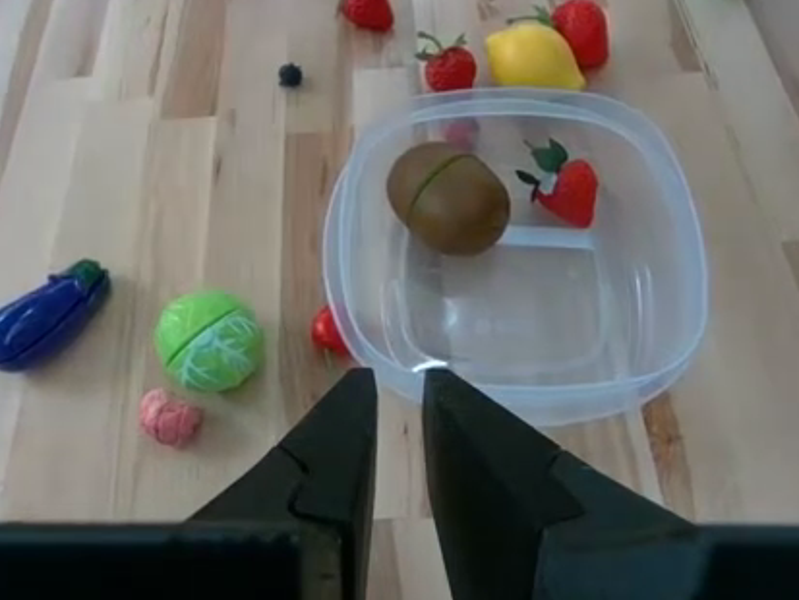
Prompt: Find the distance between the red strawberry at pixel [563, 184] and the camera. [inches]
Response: Depth: 12.9 in.

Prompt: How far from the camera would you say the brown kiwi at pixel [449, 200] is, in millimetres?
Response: Around 314 mm.

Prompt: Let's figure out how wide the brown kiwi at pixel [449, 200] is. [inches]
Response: My estimate is 2.7 in.

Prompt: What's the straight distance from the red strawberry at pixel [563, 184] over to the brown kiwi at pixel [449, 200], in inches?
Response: They're about 2.6 in apart.

